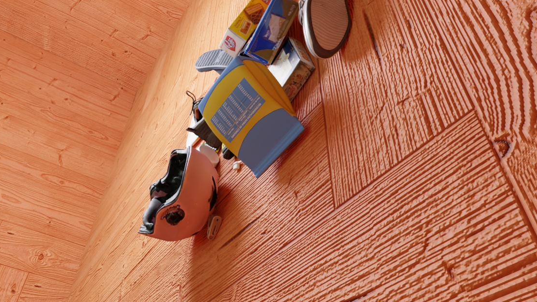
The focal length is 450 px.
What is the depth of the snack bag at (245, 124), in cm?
91.5
